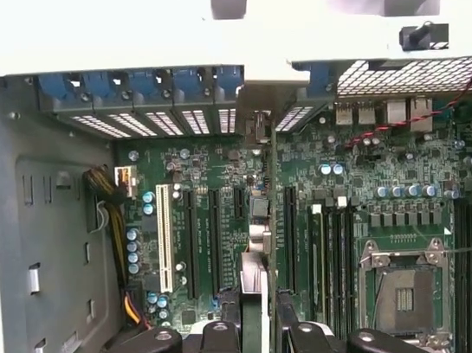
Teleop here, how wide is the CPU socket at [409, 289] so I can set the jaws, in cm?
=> 7.8 cm
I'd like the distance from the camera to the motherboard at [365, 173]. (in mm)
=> 282 mm
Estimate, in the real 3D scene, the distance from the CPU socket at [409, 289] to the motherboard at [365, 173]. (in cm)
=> 10.5 cm
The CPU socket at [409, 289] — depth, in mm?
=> 285 mm
